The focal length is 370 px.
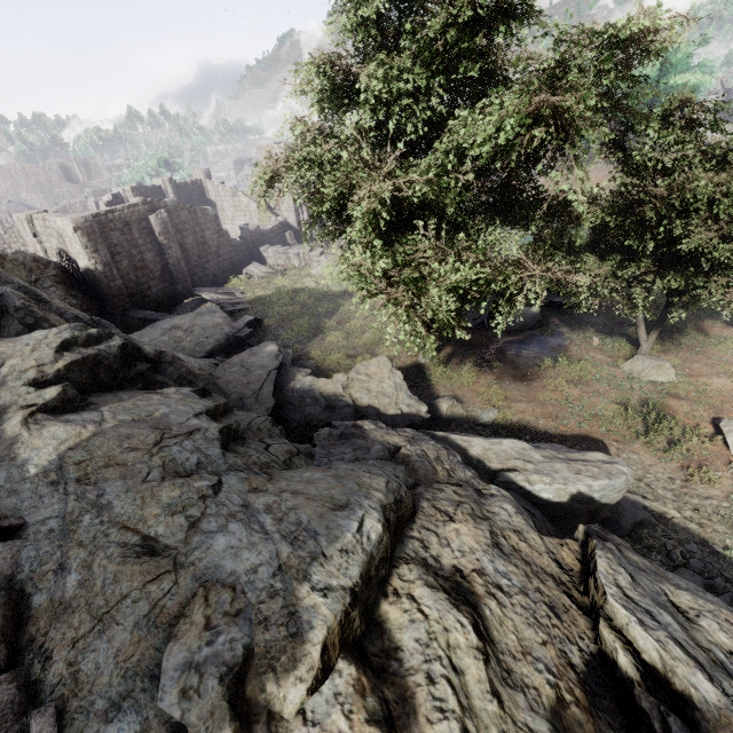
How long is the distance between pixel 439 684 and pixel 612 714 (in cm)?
194

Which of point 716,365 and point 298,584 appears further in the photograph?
point 716,365

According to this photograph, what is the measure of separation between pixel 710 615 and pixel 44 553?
8212 mm

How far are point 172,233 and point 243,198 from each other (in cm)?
1414

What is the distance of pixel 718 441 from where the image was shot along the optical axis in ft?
35.8

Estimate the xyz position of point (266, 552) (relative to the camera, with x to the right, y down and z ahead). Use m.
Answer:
(-1.08, 2.00, 3.94)

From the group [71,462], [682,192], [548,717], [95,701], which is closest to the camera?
[95,701]

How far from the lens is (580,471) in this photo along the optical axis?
7.98 m

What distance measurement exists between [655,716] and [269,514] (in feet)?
14.4

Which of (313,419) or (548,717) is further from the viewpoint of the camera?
(313,419)

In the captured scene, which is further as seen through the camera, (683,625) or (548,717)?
(683,625)

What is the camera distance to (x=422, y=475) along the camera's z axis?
6.77m

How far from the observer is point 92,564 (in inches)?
155

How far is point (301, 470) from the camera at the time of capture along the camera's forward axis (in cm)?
572

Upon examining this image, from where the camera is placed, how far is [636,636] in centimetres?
414

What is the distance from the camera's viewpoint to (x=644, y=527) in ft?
29.9

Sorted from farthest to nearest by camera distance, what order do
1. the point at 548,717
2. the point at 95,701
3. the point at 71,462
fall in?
the point at 71,462 > the point at 548,717 > the point at 95,701

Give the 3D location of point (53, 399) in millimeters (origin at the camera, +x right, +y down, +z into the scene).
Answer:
(-5749, 599, 6727)

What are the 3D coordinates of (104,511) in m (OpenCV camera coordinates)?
(-3.23, 1.79, 4.52)

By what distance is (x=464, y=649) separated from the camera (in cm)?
380

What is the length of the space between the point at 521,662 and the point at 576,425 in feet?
32.7

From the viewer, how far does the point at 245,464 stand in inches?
229

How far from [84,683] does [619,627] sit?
219 inches
